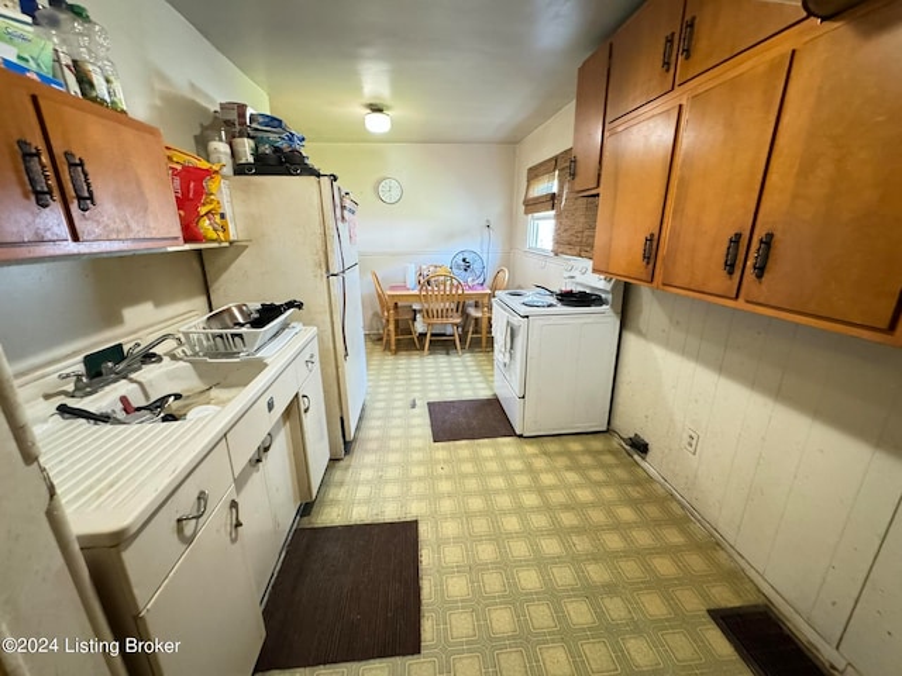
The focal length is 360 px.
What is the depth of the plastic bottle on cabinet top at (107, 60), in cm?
108.0
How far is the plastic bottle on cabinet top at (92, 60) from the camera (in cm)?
101.0
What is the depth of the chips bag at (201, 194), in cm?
143.7
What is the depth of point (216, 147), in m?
1.90
